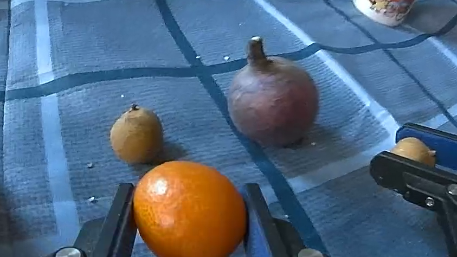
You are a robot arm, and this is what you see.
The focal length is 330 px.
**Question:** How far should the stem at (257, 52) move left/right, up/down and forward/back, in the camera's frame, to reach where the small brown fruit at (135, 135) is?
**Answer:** Left: 2.3 in, then down: 1.6 in, then back: 0.3 in.

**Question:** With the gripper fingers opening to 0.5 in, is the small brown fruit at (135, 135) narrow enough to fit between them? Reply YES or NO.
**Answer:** NO.

